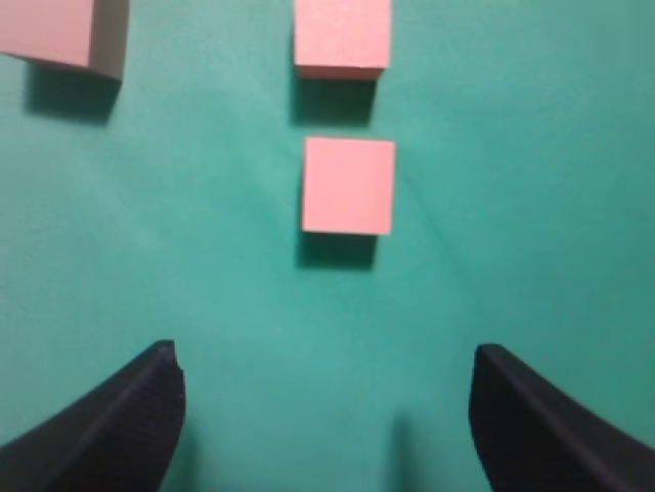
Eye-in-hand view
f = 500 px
How far is the spot at pixel (x=308, y=205) from where the picture was taken?

6.7 inches

Depth-wise, which is further back, the spot at pixel (x=425, y=200) or the spot at pixel (x=20, y=50)?

The spot at pixel (x=425, y=200)

Please determine how far apart the spot at pixel (x=20, y=50) and the spot at pixel (x=623, y=287) are.

9.3 inches

Compute the depth of the spot at pixel (x=623, y=287) in camera coordinates.

8.2 inches

Measure the straight-line distance from the spot at pixel (x=383, y=208) to the spot at pixel (x=425, y=200).

1.4 inches

Report the point-to-point distance between the spot at pixel (x=471, y=57) and the spot at pixel (x=231, y=131).

3.8 inches

